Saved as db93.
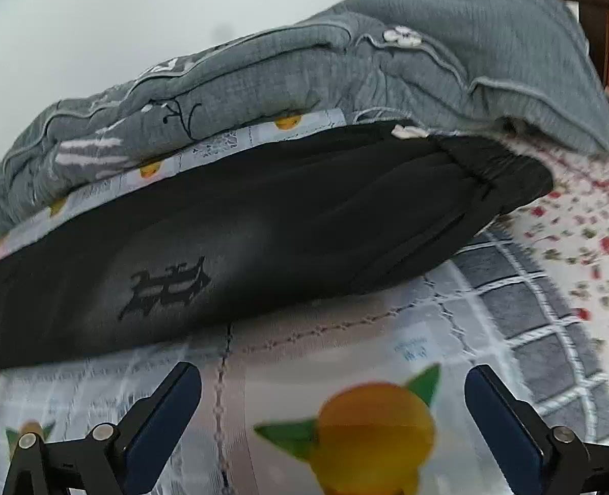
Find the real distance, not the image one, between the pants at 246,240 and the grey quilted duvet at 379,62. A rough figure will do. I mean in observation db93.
0.39 meters

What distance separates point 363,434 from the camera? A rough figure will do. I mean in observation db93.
0.11 meters

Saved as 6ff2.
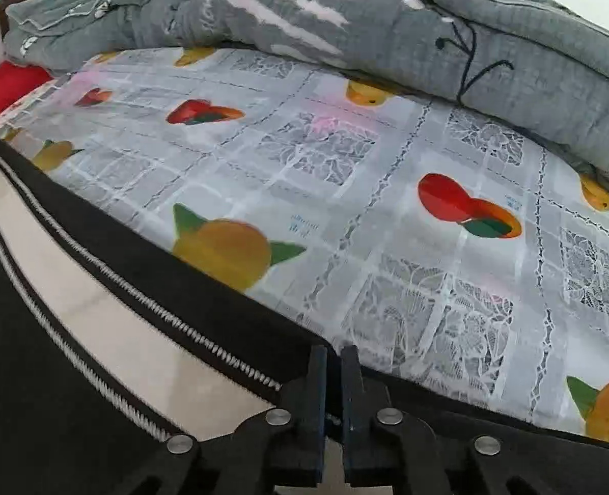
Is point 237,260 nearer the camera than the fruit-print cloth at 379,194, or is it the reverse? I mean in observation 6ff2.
point 237,260

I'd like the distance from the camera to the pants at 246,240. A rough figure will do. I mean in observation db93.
0.20 meters

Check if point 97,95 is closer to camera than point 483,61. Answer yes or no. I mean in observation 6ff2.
no

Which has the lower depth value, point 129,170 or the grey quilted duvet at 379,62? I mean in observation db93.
the grey quilted duvet at 379,62

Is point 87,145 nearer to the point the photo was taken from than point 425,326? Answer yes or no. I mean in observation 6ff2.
no

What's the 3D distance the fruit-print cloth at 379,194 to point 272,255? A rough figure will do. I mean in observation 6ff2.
0.08 meters

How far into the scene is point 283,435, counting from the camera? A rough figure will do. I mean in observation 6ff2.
0.07 meters

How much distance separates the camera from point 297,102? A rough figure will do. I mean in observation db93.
0.44 meters

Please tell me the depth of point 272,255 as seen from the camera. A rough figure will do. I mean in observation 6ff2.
0.16 meters

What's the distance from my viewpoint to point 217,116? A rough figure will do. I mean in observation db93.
0.45 meters

